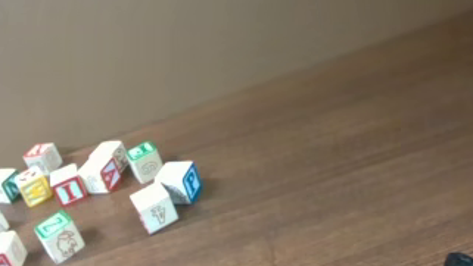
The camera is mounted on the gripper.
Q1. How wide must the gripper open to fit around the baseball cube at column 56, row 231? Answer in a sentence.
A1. A gripper closing on the baseball cube at column 56, row 231 needs an opening of about 3.1 centimeters.

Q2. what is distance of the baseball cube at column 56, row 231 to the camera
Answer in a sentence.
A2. Relative to the camera, the baseball cube at column 56, row 231 sits at a depth of 42.9 centimeters.

